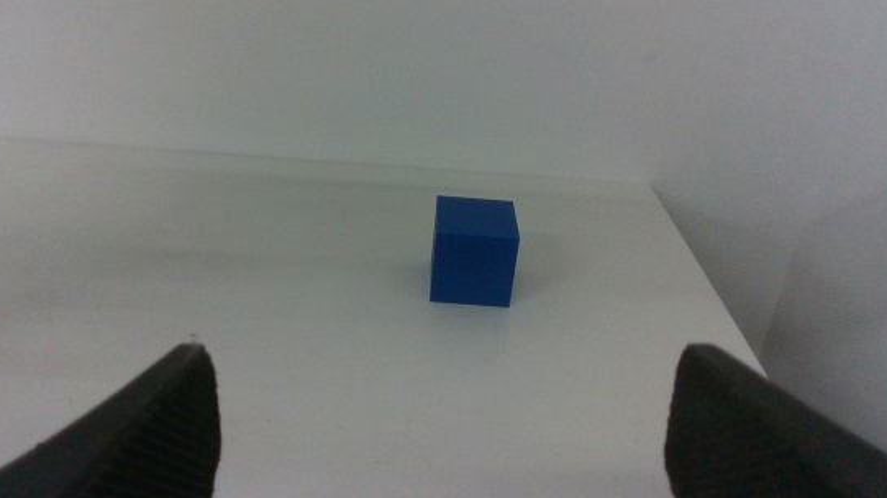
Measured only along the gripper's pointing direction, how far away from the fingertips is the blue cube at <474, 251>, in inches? ~12.0 inches
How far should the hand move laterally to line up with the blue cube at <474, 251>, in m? 0.033 metres to the right
